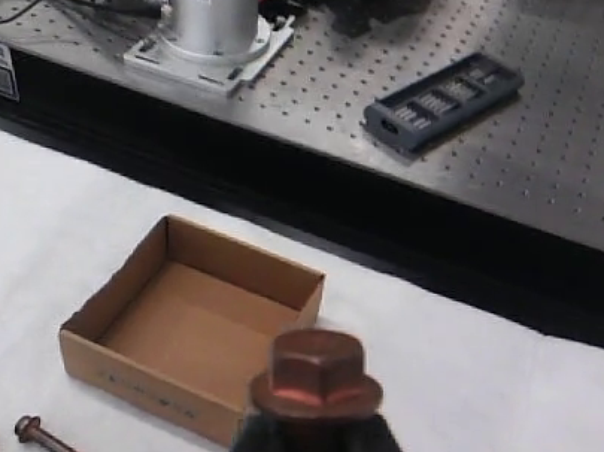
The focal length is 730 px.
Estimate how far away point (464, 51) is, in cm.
86.0
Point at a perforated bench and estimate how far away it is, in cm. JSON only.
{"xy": [600, 140], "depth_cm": 76.6}
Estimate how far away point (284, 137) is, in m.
0.71
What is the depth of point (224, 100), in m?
0.74
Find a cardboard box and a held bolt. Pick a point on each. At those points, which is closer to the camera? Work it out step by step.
Cardboard box: pixel (146, 379), depth ≈ 52.6 cm
Held bolt: pixel (315, 372), depth ≈ 9.9 cm
Compare the depths: 9.9 < 52.6
Closer: held bolt
